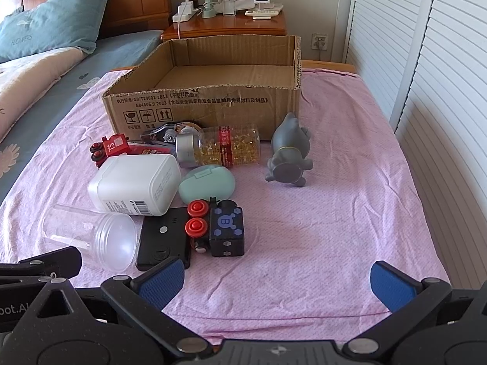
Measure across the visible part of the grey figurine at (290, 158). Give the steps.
True size ≈ 6.9 cm
Opposite edges: (286, 183), (298, 119)
Apparent size = √((298 − 286)² + (183 − 119)²) = 65 px
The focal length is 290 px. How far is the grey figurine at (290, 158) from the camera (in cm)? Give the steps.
Distance = focal length × true size ÷ apparent size = 290 × 6.9 ÷ 65 = 30.8 cm
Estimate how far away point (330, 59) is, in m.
1.405
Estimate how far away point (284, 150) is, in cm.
29.5
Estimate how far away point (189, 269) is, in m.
0.240
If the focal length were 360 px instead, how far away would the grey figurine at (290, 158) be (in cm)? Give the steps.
Distance = focal length × true size ÷ apparent size = 360 × 6.9 ÷ 65 = 38.2 cm
